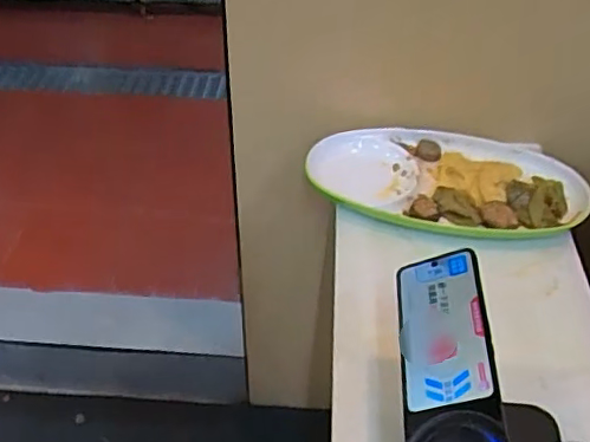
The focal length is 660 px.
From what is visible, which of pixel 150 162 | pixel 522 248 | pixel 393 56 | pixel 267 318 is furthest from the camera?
pixel 150 162

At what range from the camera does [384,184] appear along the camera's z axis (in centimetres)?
88.3

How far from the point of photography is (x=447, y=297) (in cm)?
57.4

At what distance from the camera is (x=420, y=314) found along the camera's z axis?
578 millimetres

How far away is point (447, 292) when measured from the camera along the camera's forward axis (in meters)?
0.577

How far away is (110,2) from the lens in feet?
7.572

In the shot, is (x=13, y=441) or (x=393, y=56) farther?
(x=13, y=441)

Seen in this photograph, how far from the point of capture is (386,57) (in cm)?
94.9

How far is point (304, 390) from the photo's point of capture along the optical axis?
4.634 ft

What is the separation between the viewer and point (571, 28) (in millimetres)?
930

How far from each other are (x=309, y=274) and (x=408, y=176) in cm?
41.0

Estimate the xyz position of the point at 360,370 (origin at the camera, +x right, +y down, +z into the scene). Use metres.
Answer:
(0.069, 0.159, 0.699)

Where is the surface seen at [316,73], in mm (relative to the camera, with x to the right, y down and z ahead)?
(32, -223, 997)

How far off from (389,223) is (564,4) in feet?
1.318

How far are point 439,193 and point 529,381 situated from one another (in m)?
0.266

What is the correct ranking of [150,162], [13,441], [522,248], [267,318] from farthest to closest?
[150,162], [13,441], [267,318], [522,248]

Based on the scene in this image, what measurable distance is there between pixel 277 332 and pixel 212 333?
15.0 centimetres

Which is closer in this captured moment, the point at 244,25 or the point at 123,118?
the point at 244,25

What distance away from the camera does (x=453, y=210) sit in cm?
83.3

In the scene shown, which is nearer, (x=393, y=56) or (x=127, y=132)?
(x=393, y=56)

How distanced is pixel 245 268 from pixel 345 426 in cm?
62.1

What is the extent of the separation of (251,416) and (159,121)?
35.00 inches

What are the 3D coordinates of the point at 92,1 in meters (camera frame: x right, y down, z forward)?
(-0.720, -0.781, 2.315)
